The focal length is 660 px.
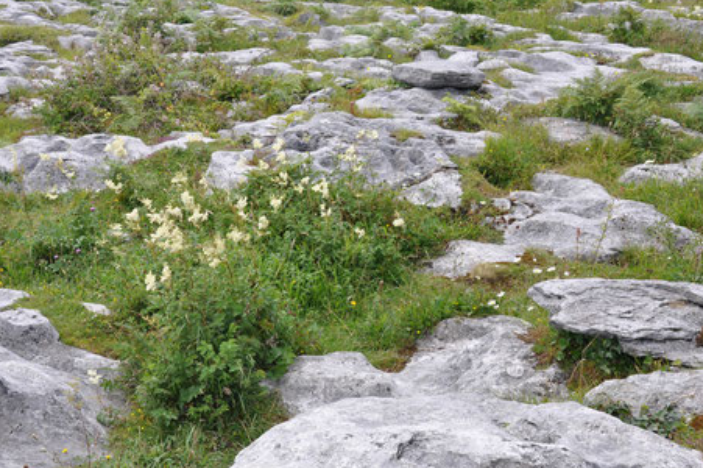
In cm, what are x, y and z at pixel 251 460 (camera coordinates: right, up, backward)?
(-63, -143, -414)

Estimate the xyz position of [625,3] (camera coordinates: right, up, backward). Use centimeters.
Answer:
(794, 665, -1949)

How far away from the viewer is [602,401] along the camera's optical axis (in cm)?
497

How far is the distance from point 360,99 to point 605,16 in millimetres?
10032

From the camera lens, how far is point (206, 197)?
8.87 m

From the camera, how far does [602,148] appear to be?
10.8 meters

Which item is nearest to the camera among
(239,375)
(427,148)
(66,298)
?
(239,375)

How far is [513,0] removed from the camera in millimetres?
21234

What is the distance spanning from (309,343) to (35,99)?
34.5ft

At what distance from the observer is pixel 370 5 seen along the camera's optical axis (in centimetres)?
2184

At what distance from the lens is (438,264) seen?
326 inches

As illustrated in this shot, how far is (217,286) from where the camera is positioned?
18.9ft

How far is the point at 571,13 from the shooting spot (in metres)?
20.2

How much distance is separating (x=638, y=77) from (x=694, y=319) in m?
7.36

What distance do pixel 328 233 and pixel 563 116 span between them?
5947mm

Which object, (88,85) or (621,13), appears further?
(621,13)

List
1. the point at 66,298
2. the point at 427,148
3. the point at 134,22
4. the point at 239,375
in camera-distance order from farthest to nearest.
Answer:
the point at 134,22 → the point at 427,148 → the point at 66,298 → the point at 239,375

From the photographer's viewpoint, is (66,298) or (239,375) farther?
(66,298)

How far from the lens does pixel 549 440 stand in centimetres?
435

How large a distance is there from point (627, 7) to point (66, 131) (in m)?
14.9

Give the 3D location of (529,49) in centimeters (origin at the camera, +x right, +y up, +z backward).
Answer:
(439, 456, -1659)

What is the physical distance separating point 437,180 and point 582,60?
313 inches

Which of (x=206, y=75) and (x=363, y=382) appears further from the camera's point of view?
(x=206, y=75)
